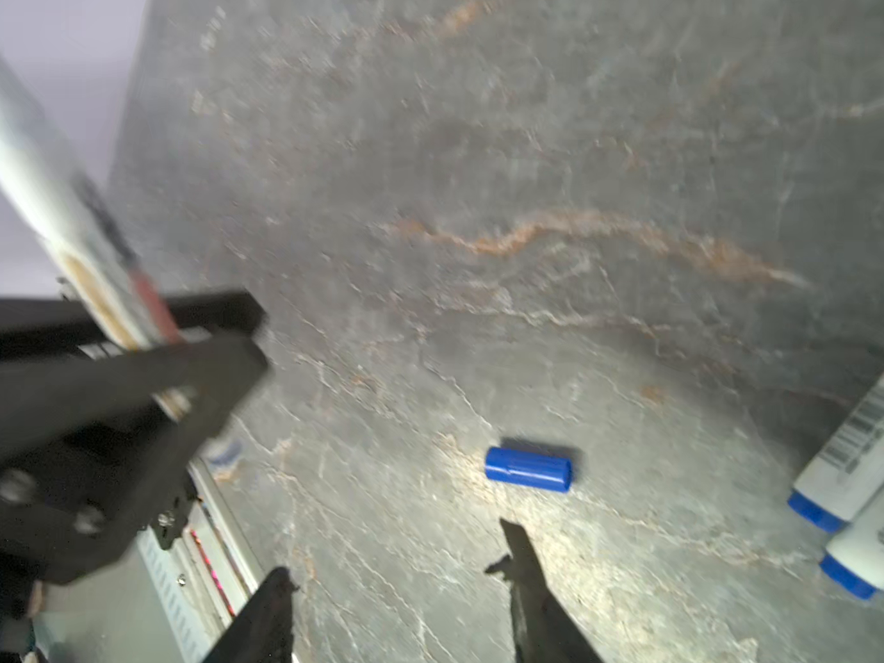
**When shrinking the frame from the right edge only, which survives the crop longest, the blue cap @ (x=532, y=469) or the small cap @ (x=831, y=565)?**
the blue cap

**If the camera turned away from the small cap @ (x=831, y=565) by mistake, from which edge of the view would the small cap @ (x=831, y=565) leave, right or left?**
right

